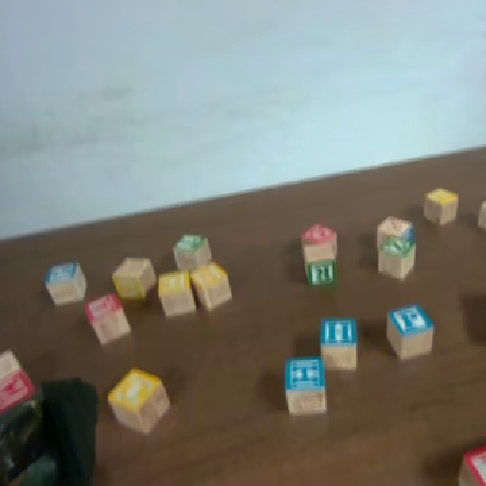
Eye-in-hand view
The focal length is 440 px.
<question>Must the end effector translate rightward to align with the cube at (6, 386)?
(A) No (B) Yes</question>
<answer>A</answer>
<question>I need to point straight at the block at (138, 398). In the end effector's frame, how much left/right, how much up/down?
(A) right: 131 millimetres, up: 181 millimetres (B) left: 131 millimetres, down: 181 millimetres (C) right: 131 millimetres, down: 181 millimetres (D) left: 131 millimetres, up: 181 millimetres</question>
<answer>B</answer>
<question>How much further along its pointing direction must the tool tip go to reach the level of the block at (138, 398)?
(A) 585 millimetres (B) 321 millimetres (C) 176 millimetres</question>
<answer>C</answer>
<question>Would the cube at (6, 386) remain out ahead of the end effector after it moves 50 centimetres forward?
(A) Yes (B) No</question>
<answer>B</answer>
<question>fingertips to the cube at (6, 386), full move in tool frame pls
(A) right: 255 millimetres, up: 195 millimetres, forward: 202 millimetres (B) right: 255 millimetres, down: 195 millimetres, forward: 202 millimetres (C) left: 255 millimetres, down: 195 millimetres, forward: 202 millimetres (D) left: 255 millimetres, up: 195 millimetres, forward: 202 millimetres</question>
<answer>C</answer>
